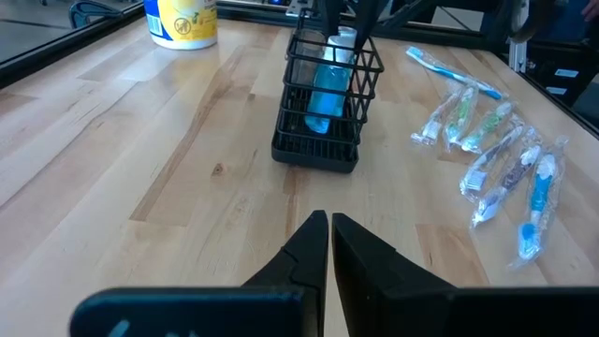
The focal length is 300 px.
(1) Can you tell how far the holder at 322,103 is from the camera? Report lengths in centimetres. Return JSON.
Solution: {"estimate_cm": 29.0}
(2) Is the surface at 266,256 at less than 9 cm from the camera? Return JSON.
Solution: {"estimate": false}
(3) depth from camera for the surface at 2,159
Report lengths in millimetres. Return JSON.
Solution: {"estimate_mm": 262}
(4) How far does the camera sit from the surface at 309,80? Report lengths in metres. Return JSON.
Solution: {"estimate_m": 0.284}
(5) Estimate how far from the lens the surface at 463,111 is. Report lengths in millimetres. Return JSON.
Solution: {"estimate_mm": 406}
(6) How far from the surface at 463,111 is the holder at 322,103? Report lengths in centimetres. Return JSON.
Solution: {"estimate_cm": 23.1}
